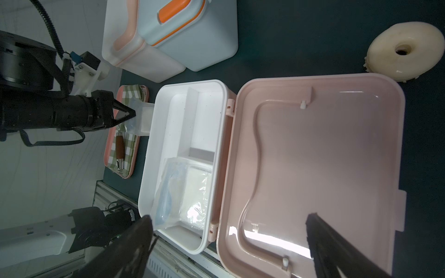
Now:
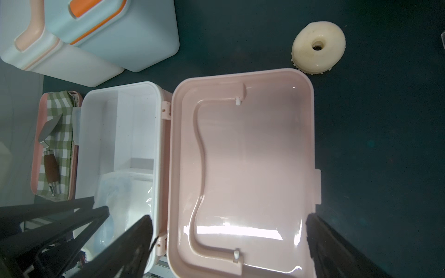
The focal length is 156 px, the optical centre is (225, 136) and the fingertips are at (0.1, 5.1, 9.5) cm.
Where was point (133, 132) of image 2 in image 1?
[194, 125]
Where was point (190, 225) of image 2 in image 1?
[239, 221]
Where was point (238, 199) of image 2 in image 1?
[293, 207]
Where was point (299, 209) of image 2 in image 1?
[371, 233]
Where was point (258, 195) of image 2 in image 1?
[318, 207]
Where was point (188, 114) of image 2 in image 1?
[249, 113]
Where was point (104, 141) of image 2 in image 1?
[168, 130]
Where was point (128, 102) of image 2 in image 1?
[193, 97]
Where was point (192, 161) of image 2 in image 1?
[249, 160]
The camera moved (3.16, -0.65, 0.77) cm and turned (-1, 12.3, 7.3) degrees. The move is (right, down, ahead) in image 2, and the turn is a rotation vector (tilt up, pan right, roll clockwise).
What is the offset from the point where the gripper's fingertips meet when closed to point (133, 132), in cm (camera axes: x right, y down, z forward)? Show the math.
Same point in image 1: (194, 125)
Lens distortion: small
Without the rotation = (194, 125) rotated by (1, -12.3, -7.3) degrees = (156, 128)
Disparity in x = 156 - 133 = 23 px
Pixels from centre = 156 - 225 = -69 px
Depth = (focal length * move right - pixels from centre * move ahead) / disparity = (156 * 3.16 - (-69) * 0.77) / 23 = (492.96 - (-53.13)) / 23 = 546.09 / 23 = 23.7 cm
Right of the camera: about -14.1 cm
Down from the camera: about -0.5 cm
Offset = (right, down, depth) - fingertips = (-14.1, -0.5, 23.7) - (0.1, 5.1, 9.5) = (-14.2, -5.6, 14.2) cm
Between the fingers? no
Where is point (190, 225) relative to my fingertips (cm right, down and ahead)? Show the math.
Same point in image 1: (239, 221)
Lens distortion: small
Without the rotation = (239, 221) rotated by (1, -12.3, -7.3) degrees = (216, 217)
Disparity in x = 216 - 190 = 26 px
Pixels from centre = 216 - 225 = -9 px
Depth = (focal length * move right - pixels from centre * move ahead) / disparity = (156 * 3.16 - (-9) * 0.77) / 26 = (492.96 - (-6.93)) / 26 = 499.89 / 26 = 19.2 cm
Right of the camera: about -4.4 cm
Down from the camera: about 10.3 cm
Offset = (right, down, depth) - fingertips = (-4.4, 10.3, 19.2) - (0.1, 5.1, 9.5) = (-4.5, 5.2, 9.7) cm
Between the fingers? no
